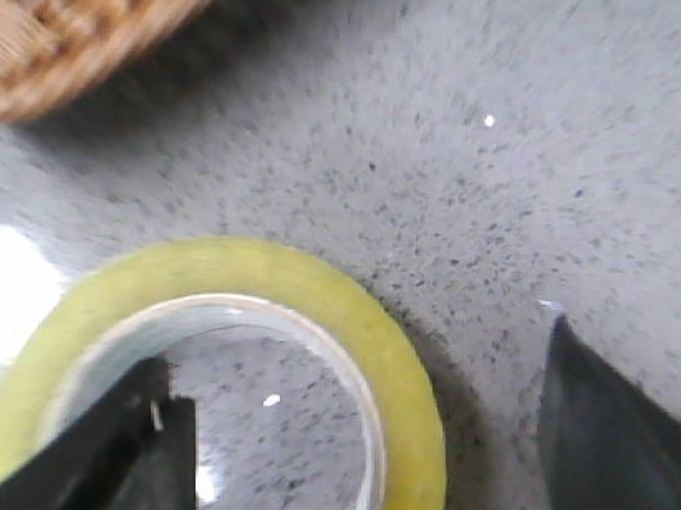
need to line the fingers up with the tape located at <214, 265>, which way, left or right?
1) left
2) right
1)
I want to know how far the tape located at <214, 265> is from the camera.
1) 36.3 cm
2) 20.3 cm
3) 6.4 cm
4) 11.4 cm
2)
